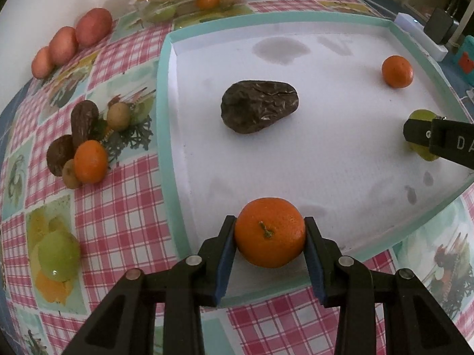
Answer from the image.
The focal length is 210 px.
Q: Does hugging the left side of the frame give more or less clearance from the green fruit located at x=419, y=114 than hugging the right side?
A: More
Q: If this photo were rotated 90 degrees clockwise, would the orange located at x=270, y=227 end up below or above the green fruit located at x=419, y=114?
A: Above
